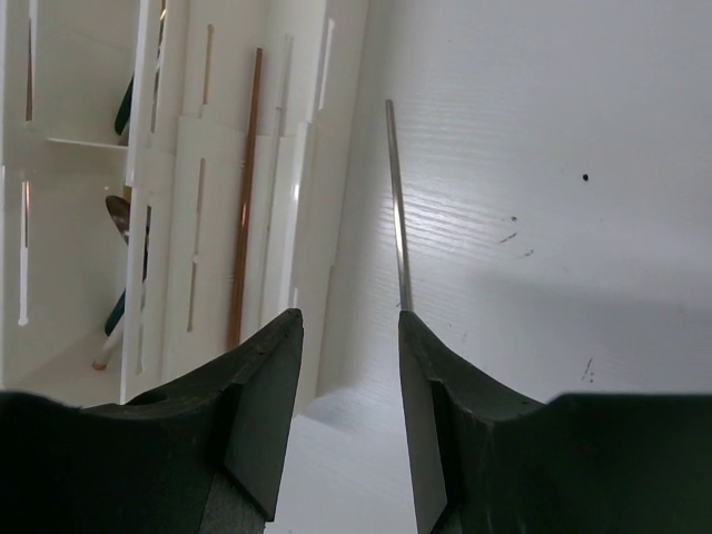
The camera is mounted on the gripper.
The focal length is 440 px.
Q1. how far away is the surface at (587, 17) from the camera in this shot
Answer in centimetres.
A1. around 22.9 cm

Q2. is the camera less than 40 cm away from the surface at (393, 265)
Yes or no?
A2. yes

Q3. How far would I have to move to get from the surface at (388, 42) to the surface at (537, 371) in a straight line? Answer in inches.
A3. around 8.7 in

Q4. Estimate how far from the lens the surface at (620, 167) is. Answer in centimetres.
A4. around 22.8 cm

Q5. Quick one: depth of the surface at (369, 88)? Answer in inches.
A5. around 11.2 in

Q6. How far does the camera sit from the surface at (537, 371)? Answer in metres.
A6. around 0.254 m

